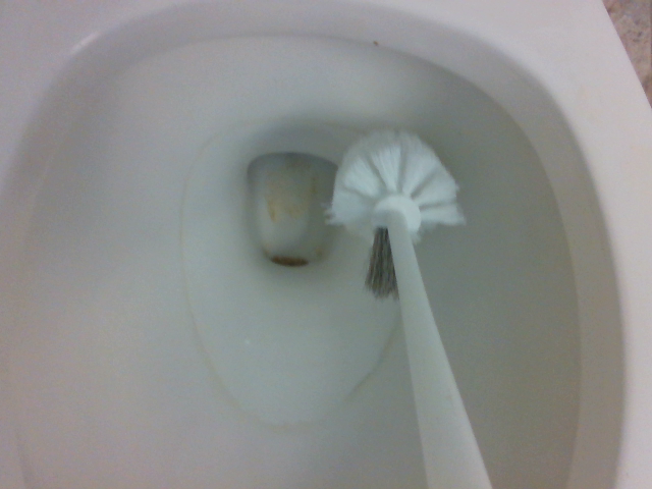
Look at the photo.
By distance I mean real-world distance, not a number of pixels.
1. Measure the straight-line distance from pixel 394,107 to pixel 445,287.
11.9 cm
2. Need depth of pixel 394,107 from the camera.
38.3 cm
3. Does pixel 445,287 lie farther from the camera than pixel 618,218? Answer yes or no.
Yes
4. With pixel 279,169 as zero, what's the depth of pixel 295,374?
-7.6 cm
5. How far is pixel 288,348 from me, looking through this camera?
43.4 cm
